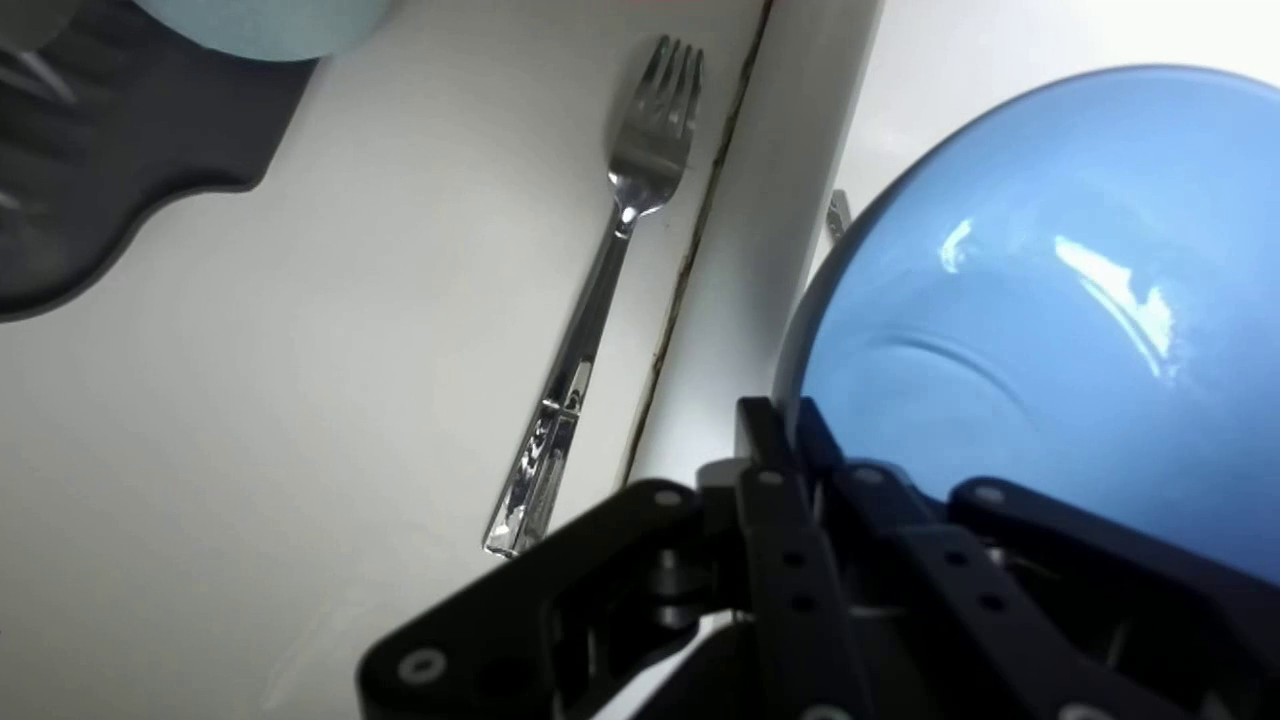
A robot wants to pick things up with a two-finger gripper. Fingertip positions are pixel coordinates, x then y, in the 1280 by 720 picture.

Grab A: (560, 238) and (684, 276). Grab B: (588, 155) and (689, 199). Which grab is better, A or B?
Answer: B

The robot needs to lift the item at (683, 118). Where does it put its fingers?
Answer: [[588, 123], [711, 169]]

